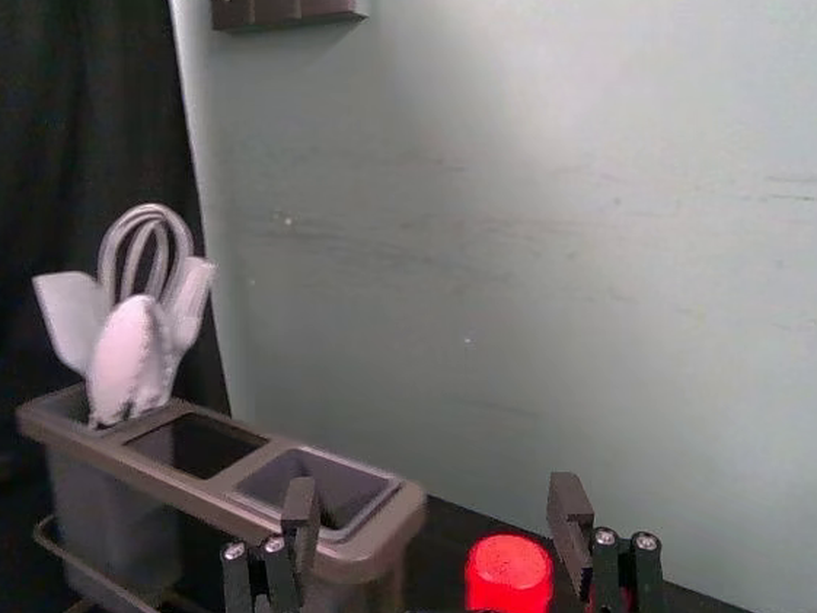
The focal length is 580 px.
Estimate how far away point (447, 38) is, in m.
0.722
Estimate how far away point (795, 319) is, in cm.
59.5
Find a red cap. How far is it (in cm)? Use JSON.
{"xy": [508, 571], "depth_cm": 21.2}
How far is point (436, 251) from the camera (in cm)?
79.5
